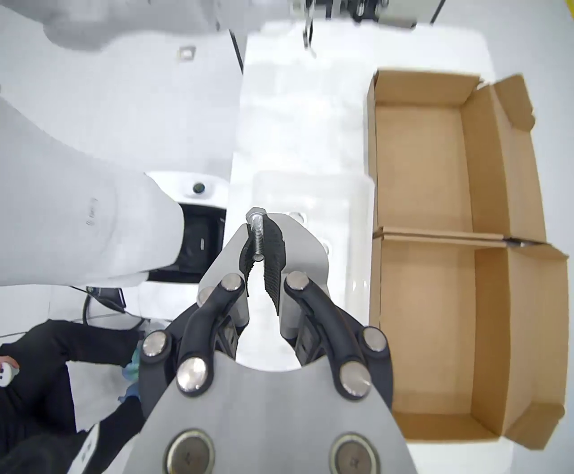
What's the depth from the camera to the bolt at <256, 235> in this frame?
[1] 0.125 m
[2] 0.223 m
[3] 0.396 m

[1] 0.125 m

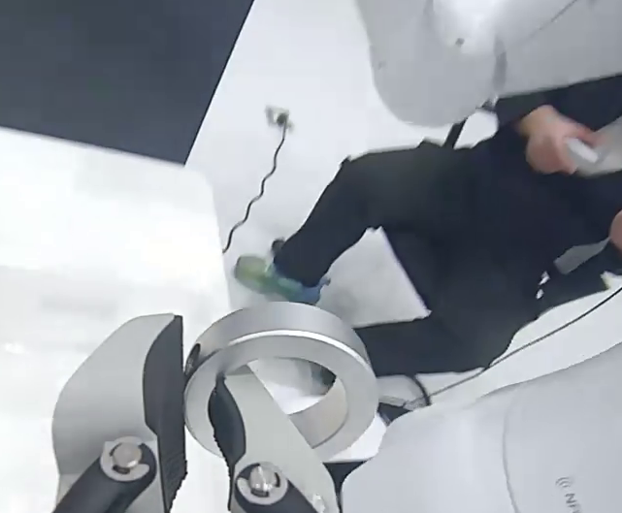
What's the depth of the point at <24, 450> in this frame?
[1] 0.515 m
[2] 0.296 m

[2] 0.296 m

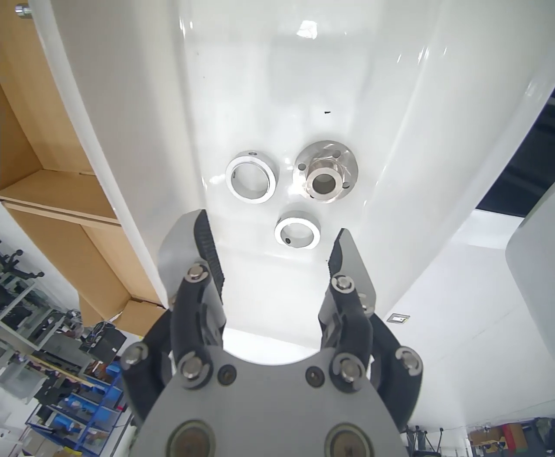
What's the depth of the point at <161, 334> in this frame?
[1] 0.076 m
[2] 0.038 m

[1] 0.076 m

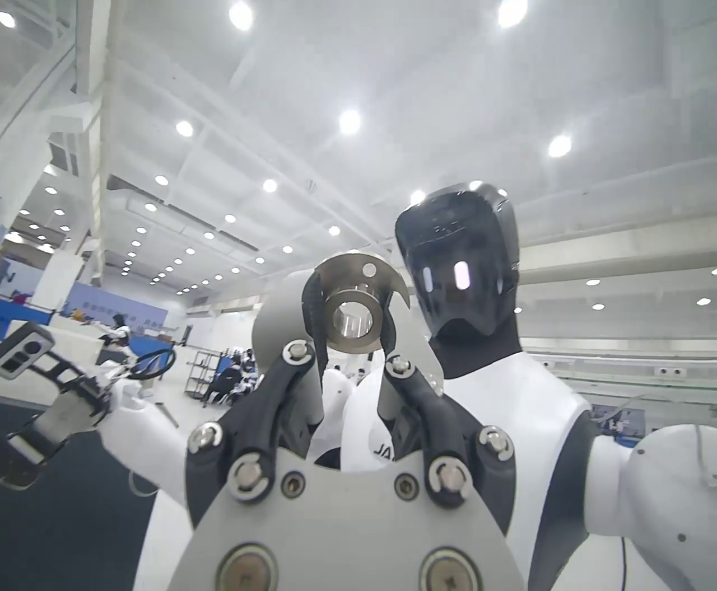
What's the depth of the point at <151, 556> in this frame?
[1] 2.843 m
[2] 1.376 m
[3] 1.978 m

[2] 1.376 m

